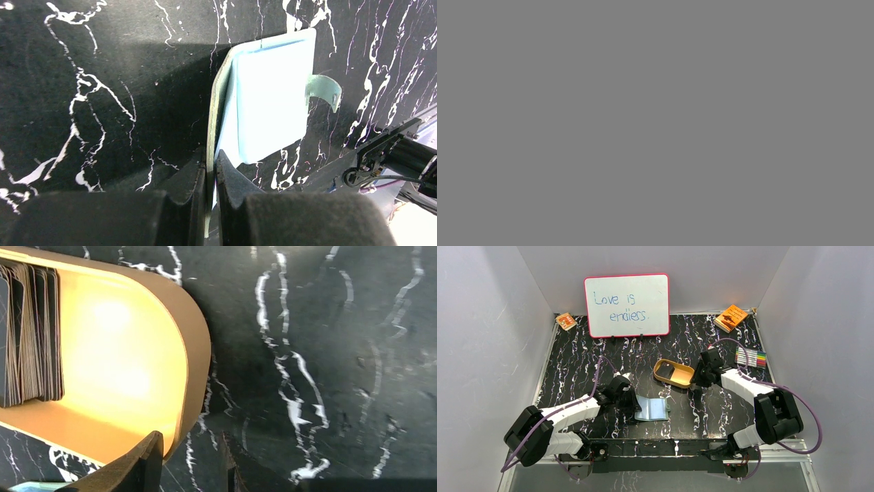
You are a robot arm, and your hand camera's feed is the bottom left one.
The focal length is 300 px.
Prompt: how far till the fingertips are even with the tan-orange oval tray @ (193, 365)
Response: Approx. 0.7 in.

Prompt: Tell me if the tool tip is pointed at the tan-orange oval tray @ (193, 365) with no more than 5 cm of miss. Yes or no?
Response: Yes.

